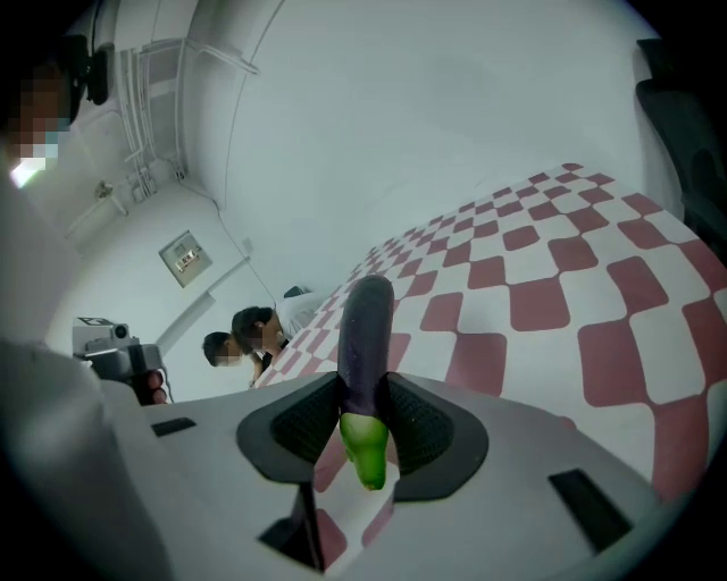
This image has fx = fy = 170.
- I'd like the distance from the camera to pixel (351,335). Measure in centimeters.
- The camera is 10.9cm from pixel (351,335).
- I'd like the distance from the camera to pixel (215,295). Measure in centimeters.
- The camera is 165.2cm from pixel (215,295).
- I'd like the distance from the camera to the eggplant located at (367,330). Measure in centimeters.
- The camera is 10.9cm from the eggplant located at (367,330).
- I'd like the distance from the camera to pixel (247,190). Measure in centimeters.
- The camera is 117.7cm from pixel (247,190).
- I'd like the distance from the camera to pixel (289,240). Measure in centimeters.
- The camera is 135.4cm from pixel (289,240).
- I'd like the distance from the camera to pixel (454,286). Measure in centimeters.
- The camera is 28.9cm from pixel (454,286).
